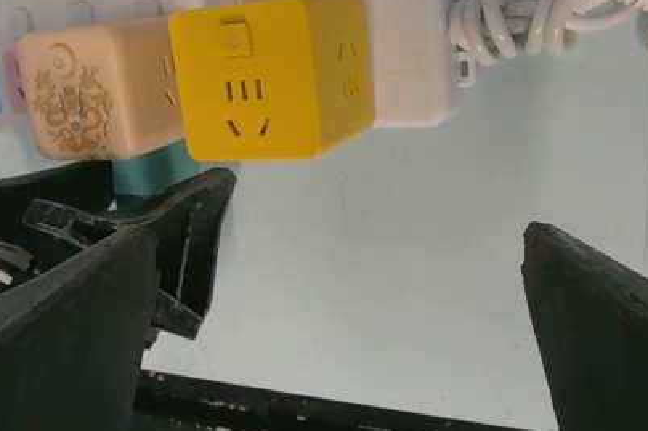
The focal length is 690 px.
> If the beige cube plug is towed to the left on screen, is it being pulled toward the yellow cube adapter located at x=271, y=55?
no
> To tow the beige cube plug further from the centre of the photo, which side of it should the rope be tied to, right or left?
left
